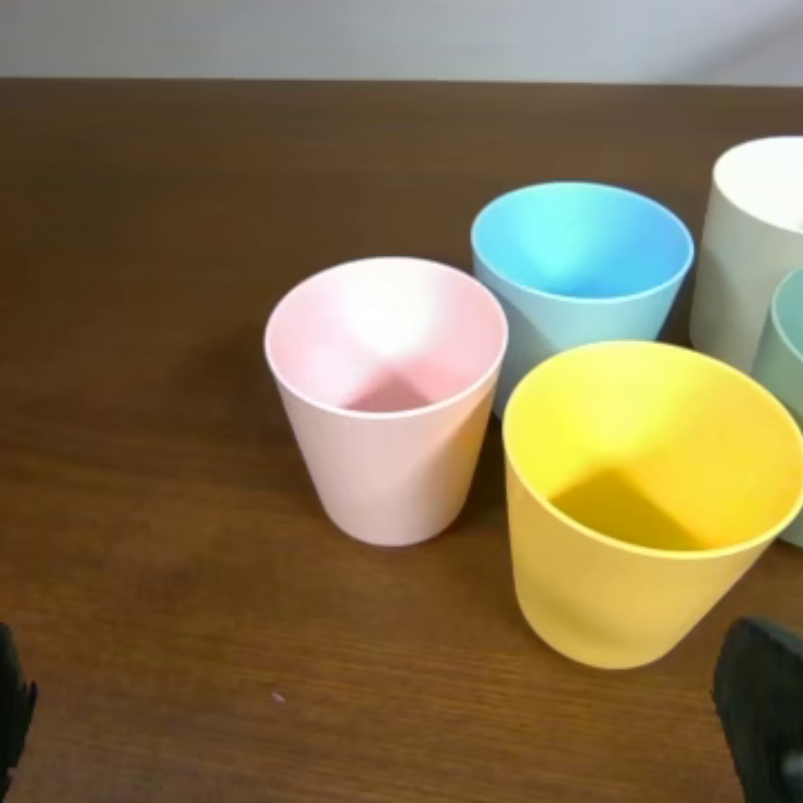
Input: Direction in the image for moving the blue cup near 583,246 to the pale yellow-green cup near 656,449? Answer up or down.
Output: down
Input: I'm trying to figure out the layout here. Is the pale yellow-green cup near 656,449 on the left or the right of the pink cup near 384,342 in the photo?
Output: right
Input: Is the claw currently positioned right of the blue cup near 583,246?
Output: no
